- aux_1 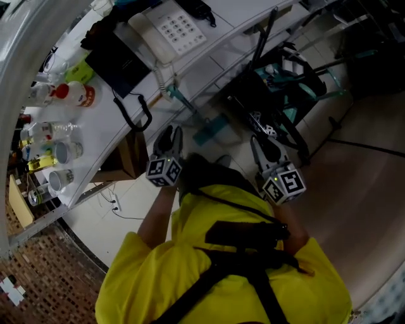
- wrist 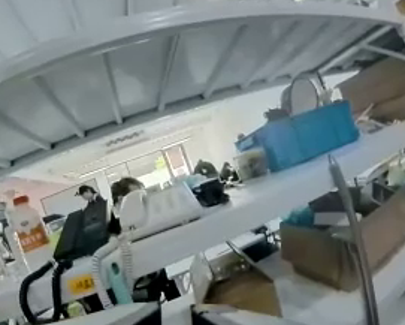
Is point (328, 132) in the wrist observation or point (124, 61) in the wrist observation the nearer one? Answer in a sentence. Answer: In the comparison between point (328, 132) in the wrist observation and point (124, 61) in the wrist observation, the closer to the camera is point (124, 61) in the wrist observation.
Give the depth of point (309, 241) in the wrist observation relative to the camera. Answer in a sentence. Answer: The distance from the camera to point (309, 241) in the wrist observation is 26 inches.
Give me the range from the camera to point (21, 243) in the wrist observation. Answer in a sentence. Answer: The z-distance from the camera to point (21, 243) in the wrist observation is 16 inches.
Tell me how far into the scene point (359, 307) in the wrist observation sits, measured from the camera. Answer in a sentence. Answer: From the lens, point (359, 307) in the wrist observation is about 20 inches away.
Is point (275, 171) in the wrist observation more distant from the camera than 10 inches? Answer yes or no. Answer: Yes
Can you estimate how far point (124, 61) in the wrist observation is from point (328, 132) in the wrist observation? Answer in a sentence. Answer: Taking depth into account, point (328, 132) in the wrist observation and point (124, 61) in the wrist observation are 26 inches apart.
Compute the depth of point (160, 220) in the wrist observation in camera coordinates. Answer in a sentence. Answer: Relative to the camera, point (160, 220) in the wrist observation sits at a depth of 16 inches.
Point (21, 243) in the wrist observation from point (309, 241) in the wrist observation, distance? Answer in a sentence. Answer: A string stretched from point (21, 243) in the wrist observation to point (309, 241) in the wrist observation would measure 32 inches.
